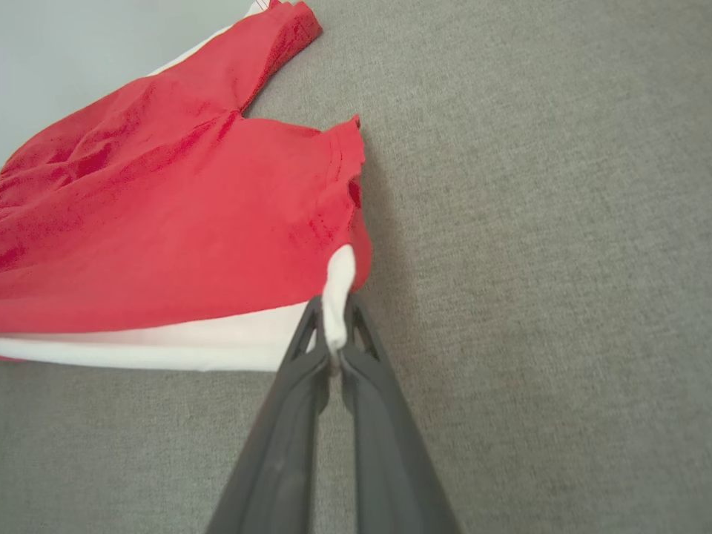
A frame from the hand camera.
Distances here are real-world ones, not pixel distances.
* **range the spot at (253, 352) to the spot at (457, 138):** 14 centimeters
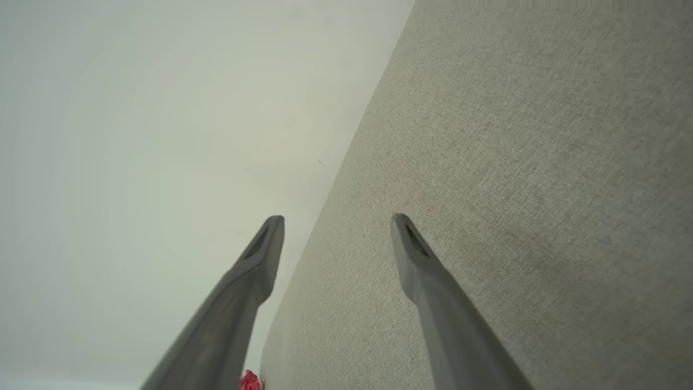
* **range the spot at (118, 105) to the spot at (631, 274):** 77 centimeters
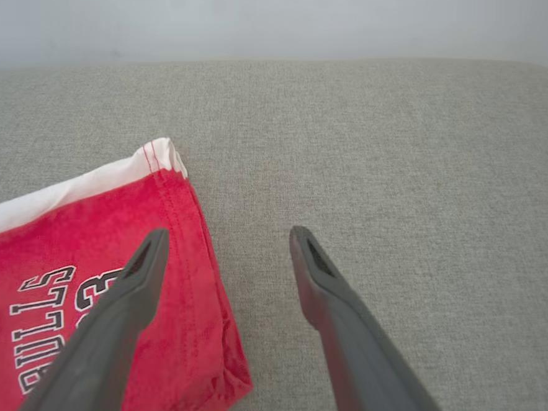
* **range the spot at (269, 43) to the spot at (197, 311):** 39 centimeters
